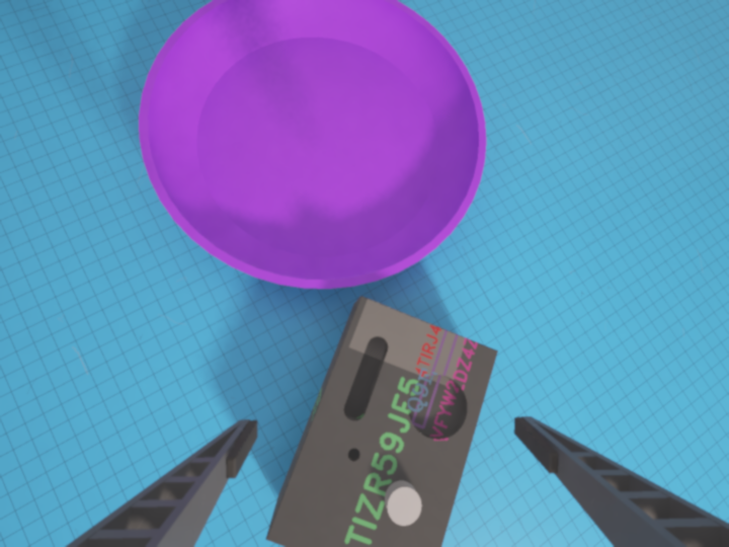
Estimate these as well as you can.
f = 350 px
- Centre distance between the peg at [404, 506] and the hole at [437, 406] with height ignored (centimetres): 4 cm
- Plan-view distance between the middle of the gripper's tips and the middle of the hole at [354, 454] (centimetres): 2 cm
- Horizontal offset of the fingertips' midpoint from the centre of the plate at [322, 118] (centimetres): 14 cm
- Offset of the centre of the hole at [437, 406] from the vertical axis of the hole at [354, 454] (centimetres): 4 cm
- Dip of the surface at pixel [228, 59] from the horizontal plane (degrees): 35°
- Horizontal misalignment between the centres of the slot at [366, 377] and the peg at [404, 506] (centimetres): 5 cm
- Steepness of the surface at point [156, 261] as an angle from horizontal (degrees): 0°
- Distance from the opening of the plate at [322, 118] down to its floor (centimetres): 2 cm
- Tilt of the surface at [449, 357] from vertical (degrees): 90°
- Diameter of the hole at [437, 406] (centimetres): 3 cm
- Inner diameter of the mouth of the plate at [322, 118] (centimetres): 18 cm
